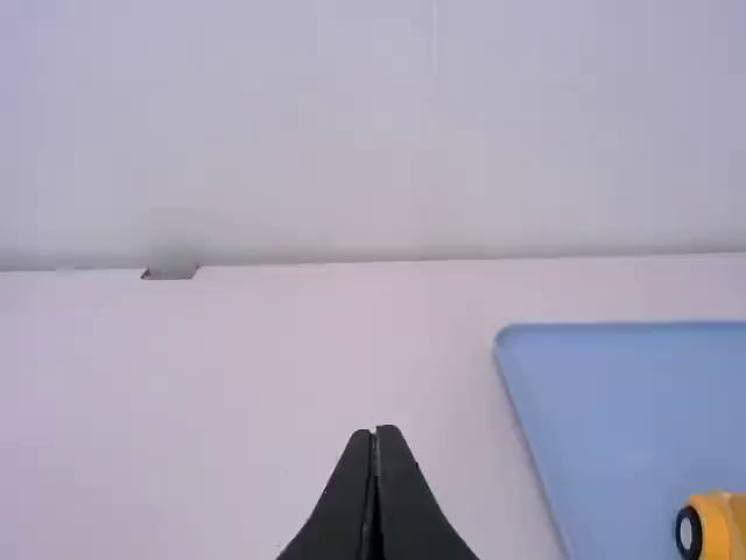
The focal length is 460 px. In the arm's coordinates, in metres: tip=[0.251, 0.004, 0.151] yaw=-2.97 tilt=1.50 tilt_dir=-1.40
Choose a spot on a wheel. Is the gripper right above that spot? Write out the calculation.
Wheel: pixel (689, 534)
Spot straight below the gripper: below the picture
Offset right in the picture ≈ 0.180 m
Offset up in the picture ≈ 0.092 m
Picture right, in the arm's axes = (cos(yaw), sin(yaw)) = (cos(-2.97), sin(-2.97)) = (-0.985, -0.171)
Picture up, in the arm's axes = (-sin(yaw), cos(yaw)) = (0.171, -0.985)
Move = offset right * picture right + offset up * picture up = 0.180 * (-0.985, -0.171) + 0.092 * (0.171, -0.985) = (-0.162, -0.121) m
New position = tip + move = (0.251, 0.004) + (-0.162, -0.121) = (0.089, -0.117) m
Distance to move = sqrt((-0.162)^2 + (-0.121)^2) = 0.202 m
Lined up (within 0.02 m)? 0.202 >= 0.02, so no
